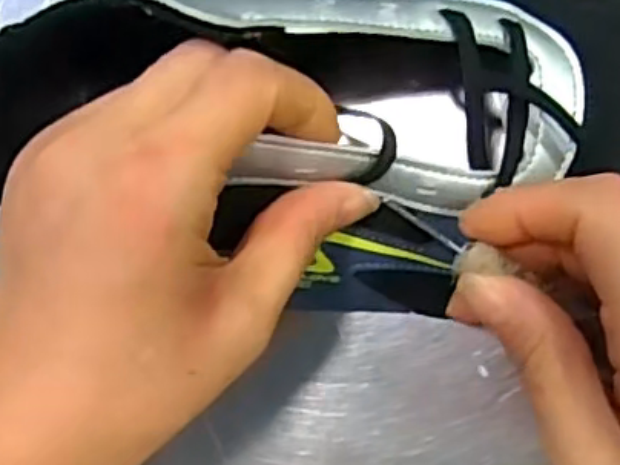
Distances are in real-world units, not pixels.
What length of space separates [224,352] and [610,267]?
0.096 m

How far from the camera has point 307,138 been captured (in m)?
0.243

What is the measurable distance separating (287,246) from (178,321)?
42mm

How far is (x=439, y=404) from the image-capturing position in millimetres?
351

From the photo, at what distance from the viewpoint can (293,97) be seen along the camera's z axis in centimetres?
22.7

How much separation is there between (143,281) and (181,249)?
12 mm

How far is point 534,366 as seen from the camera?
8.84 inches

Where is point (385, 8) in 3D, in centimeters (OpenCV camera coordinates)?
(2.1, -6.2, 24.8)

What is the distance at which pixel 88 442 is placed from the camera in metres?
0.209

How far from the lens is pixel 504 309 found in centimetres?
23.2

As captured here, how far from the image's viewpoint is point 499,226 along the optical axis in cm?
23.4

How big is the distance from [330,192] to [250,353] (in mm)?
53

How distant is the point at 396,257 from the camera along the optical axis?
276 mm

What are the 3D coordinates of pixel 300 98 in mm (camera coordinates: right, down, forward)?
(-3, -35, 230)

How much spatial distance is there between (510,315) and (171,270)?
9.1 cm

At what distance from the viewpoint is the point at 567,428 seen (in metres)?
0.215

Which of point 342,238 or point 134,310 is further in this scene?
point 342,238

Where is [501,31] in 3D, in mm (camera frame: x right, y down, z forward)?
(55, -58, 257)

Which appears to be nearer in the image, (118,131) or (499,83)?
(118,131)

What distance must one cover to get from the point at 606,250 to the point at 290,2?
10.5 cm

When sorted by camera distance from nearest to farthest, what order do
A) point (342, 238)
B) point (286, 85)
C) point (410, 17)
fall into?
point (286, 85) → point (410, 17) → point (342, 238)

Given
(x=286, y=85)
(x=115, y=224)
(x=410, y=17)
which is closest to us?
(x=115, y=224)
